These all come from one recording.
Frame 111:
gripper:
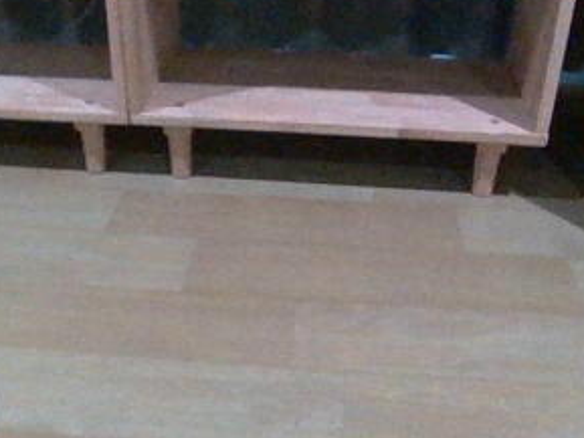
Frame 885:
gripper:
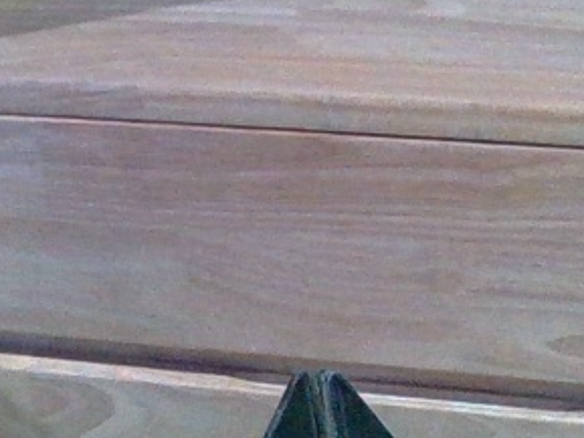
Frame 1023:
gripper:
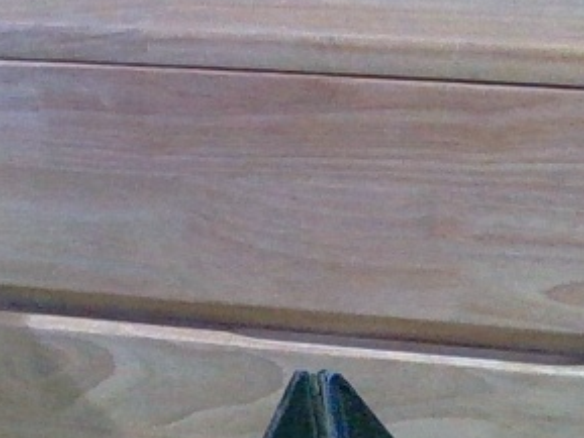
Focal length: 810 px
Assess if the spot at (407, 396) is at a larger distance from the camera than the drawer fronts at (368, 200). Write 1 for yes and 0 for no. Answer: 1
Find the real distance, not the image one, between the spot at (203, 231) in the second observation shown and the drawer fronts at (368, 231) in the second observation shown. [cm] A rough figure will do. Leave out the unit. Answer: 8
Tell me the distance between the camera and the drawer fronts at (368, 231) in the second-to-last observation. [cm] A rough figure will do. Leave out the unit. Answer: 37
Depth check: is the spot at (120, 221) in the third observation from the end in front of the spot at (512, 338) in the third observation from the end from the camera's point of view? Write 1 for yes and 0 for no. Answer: 0
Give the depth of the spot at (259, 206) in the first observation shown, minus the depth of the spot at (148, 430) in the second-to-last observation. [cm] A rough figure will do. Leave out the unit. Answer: 68
